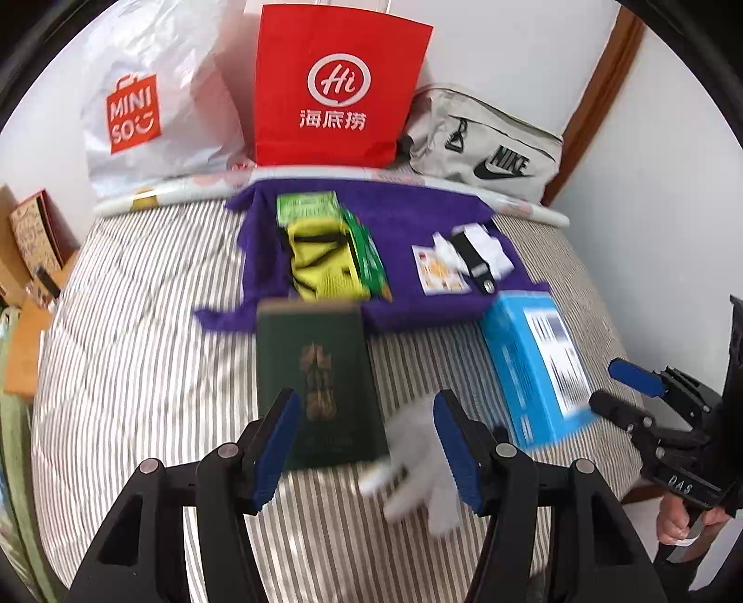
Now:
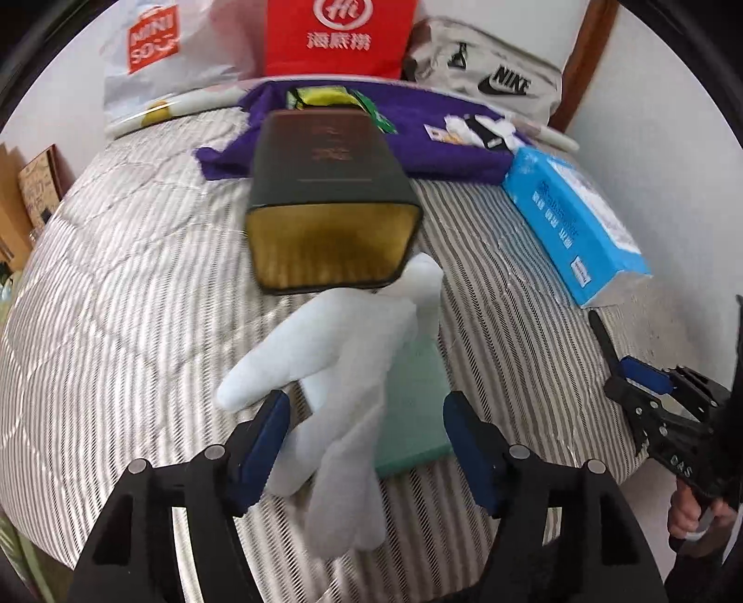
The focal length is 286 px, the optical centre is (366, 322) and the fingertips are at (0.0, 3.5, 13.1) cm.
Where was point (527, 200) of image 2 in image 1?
[497, 349]
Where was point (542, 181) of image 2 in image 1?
[513, 341]
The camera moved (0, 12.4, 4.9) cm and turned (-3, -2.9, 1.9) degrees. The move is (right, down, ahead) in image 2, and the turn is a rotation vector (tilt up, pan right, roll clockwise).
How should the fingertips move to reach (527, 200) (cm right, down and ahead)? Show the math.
In image 1: (497, 349)
Lens distortion: too large to triangulate
Depth by eye ~ 22.0 cm
Right of the camera ~ 15.1 cm
Down from the camera ~ -11.4 cm
Offset = (right, down, depth) - fingertips = (15.1, -11.4, 22.0) - (0.0, 3.5, 13.1) = (15.1, -14.9, 8.9) cm
Between the fingers? no
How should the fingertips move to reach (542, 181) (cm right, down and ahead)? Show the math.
In image 1: (513, 341)
Lens distortion: too large to triangulate
Depth by eye ~ 19.3 cm
Right of the camera ~ 15.3 cm
Down from the camera ~ -12.3 cm
Offset = (right, down, depth) - fingertips = (15.3, -12.3, 19.3) - (0.0, 3.5, 13.1) = (15.3, -15.8, 6.2) cm
Between the fingers? no
